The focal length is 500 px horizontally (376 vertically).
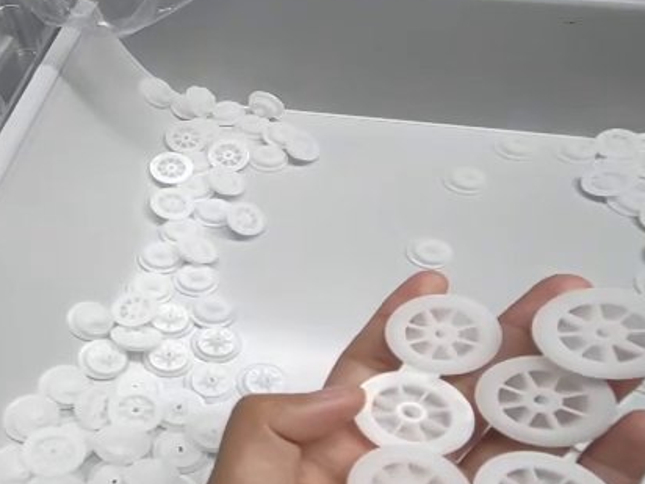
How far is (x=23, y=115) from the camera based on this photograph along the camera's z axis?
9.27 inches

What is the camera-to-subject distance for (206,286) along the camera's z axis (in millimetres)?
279

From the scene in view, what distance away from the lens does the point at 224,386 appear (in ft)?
0.797

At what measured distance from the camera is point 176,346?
0.252 metres

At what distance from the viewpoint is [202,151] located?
1.114ft

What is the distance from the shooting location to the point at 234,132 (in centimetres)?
35.8

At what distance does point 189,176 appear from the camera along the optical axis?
32.3cm

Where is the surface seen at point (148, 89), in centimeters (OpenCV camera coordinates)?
(-12.1, -14.1, 34.6)

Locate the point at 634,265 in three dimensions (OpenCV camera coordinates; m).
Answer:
(0.177, 0.022, 0.372)

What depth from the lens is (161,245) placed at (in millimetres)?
281

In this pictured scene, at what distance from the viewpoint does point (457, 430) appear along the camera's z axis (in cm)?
13.1

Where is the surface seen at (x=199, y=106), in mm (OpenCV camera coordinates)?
(-87, -124, 355)
